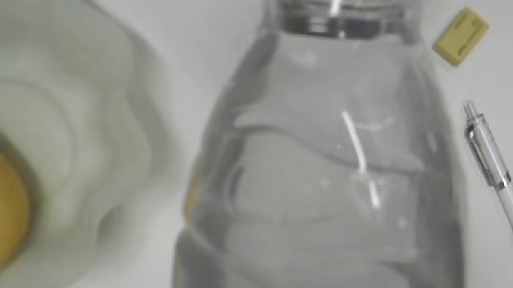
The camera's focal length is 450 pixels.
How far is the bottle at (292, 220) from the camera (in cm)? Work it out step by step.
Physical size ≈ 19.2 cm
Endpoints: (186, 220), (460, 220)
Apparent size = 460 − 186 = 274 px
Depth = focal length × physical size ÷ apparent size = 450 × 19.2 ÷ 274 = 31.5 cm
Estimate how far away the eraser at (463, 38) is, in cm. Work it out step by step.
Physical size ≈ 2.2 cm
Endpoints: (448, 26), (474, 46)
Apparent size = √((474 − 448)² + (46 − 26)²) = 33 px
Depth = focal length × physical size ÷ apparent size = 450 × 2.2 ÷ 33 = 30.0 cm
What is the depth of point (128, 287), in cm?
31.1
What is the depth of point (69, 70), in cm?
30.1
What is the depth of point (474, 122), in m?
0.315
